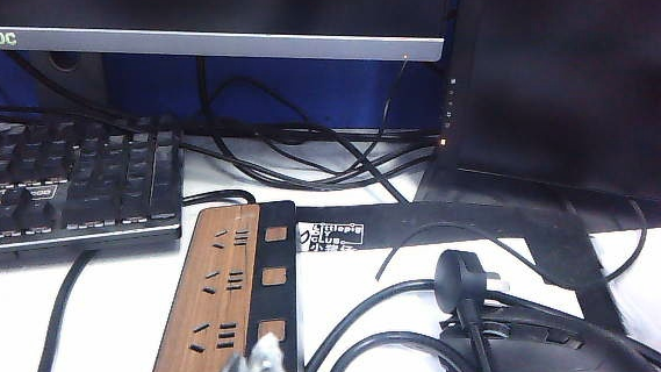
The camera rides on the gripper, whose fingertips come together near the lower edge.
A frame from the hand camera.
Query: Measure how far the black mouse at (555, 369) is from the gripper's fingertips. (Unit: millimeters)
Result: About 222 millimeters
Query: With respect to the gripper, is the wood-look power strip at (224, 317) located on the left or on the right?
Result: Left
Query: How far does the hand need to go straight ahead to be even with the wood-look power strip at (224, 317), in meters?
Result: About 0.129 meters
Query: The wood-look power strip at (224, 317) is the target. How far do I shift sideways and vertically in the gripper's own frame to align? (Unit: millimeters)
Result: 31 millimeters to the left and 139 millimeters down
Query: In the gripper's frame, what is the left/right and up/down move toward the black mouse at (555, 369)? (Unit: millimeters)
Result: 133 millimeters to the right and 143 millimeters down
